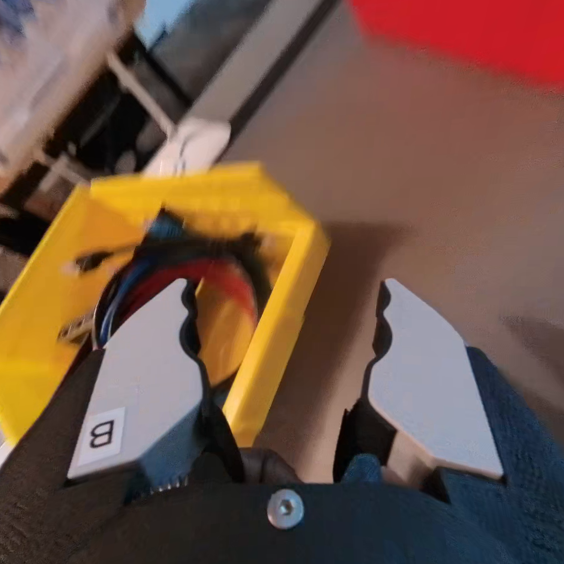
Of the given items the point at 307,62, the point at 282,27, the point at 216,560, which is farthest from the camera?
the point at 282,27

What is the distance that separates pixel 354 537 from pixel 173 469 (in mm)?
41

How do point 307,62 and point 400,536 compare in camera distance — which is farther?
point 307,62

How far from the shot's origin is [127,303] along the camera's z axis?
0.25 meters

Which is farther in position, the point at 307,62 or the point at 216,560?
the point at 307,62

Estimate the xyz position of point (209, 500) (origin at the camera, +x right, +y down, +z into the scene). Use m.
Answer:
(-0.012, 0.037, 0.048)

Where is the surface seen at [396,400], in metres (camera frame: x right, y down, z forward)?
(0.027, 0.029, 0.069)

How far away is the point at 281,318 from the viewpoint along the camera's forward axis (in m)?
0.19

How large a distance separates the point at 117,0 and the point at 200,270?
1.032ft

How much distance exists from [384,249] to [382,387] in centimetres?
17.3

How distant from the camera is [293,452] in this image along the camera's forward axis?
0.20 meters

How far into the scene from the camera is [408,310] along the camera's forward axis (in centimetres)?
10.1

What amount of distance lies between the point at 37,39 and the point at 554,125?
1.512ft

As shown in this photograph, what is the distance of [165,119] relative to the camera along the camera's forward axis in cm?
46.3

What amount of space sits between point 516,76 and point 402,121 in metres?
0.08

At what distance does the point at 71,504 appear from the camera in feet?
0.17

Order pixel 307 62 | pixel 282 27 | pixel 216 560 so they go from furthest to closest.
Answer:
1. pixel 282 27
2. pixel 307 62
3. pixel 216 560

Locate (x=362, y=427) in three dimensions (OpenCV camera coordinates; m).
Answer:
(0.020, 0.037, 0.073)

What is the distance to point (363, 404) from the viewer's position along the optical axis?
0.07 metres

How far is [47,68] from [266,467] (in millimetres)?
432

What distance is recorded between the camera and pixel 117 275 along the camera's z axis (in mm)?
244

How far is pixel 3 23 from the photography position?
0.31m
